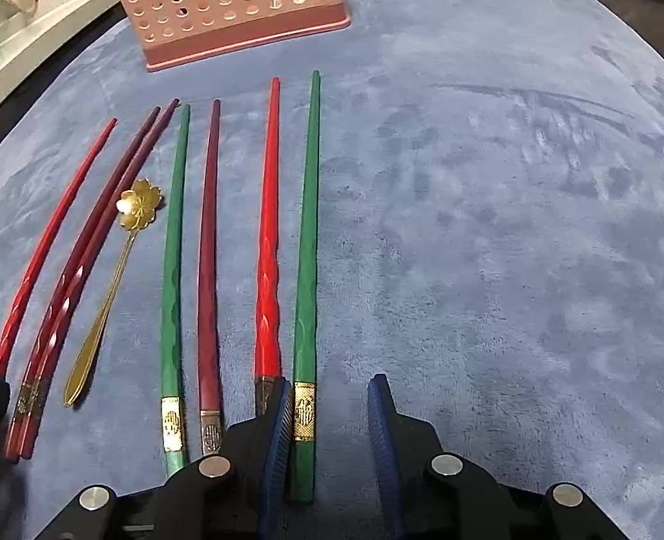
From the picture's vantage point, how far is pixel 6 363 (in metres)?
0.15

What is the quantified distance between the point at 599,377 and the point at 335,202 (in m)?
0.13

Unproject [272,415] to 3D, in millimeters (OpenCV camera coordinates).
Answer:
(-15, 37, 98)

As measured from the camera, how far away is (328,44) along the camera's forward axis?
0.27 meters

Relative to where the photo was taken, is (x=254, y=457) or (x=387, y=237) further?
(x=387, y=237)

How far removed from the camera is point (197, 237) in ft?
0.58

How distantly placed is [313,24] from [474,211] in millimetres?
229

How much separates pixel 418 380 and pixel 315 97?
176 mm

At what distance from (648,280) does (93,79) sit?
0.49 m

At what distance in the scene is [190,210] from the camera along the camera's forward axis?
0.19 m

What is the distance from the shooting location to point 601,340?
12.1cm

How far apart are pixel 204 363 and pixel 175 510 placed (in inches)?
3.17

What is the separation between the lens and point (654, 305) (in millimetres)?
123

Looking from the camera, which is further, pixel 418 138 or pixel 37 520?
pixel 418 138

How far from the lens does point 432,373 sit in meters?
0.13

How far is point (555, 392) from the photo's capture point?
0.11 m

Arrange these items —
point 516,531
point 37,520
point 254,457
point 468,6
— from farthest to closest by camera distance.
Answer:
point 468,6
point 37,520
point 254,457
point 516,531

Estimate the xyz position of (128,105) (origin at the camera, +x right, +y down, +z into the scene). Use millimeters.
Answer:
(-163, -135, 275)

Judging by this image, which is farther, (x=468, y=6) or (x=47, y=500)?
(x=468, y=6)

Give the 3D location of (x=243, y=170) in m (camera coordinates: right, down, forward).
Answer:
(-0.045, -0.051, 0.198)

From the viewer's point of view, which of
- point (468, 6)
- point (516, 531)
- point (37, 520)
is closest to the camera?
point (516, 531)

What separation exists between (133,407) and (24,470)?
72mm

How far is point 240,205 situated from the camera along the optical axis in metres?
0.18
